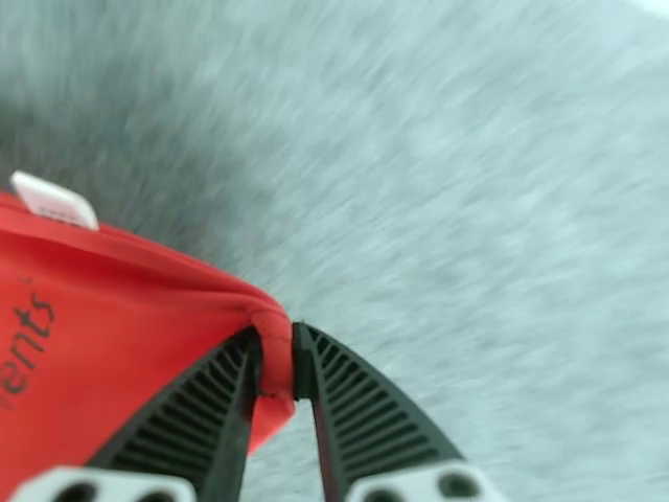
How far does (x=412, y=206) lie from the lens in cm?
23.8

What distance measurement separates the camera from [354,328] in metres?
0.22

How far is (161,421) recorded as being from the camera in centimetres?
8.9

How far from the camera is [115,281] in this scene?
151 mm

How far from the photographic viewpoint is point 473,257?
232 mm

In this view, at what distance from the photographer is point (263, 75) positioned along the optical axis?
25.0 centimetres

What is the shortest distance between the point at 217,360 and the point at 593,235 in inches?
8.02

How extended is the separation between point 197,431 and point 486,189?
0.19 m

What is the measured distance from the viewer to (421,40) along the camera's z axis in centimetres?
25.7

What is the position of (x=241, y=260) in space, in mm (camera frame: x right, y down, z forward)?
(-42, 7, 231)

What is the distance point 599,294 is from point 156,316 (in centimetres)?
20.3

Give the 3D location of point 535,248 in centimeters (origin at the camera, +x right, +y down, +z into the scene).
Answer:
(10.2, 0.1, 23.4)

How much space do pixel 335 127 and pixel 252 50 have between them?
6.1 cm

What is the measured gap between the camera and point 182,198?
23.5cm

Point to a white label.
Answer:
[52,202]
